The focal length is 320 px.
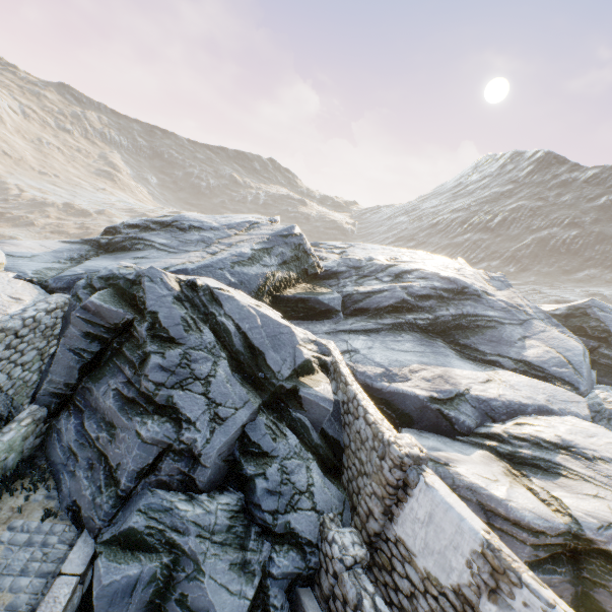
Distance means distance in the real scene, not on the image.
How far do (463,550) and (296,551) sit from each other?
3.21m

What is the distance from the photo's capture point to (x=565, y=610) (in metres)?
4.07

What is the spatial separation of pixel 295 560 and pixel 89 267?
11.5 meters

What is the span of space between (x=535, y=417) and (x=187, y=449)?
35.3 feet

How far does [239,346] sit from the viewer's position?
26.9 ft

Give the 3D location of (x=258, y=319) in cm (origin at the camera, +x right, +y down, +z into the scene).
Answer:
(-128, 37, 879)

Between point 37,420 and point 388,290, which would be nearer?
point 37,420

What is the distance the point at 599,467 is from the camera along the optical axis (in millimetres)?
8040

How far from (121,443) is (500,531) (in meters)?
8.12

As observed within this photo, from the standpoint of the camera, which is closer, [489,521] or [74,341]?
[489,521]

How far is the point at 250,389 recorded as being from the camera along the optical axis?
780 centimetres

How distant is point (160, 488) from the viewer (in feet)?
20.6

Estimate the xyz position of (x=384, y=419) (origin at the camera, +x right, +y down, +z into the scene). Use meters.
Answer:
(1.82, 2.65, 7.47)

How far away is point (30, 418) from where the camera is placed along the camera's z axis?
757cm

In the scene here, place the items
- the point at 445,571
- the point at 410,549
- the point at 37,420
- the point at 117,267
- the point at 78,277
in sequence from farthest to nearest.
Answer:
the point at 78,277 → the point at 117,267 → the point at 37,420 → the point at 410,549 → the point at 445,571

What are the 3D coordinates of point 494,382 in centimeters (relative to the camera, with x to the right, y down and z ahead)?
(708, 287, 1204)

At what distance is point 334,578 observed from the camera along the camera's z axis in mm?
5906

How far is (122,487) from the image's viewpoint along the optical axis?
625cm

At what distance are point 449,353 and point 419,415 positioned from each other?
4.56 meters

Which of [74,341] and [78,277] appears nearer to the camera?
[74,341]

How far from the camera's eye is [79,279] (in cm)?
1062

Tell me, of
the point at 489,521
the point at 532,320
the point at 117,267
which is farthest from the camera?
the point at 532,320

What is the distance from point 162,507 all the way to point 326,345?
5890 millimetres
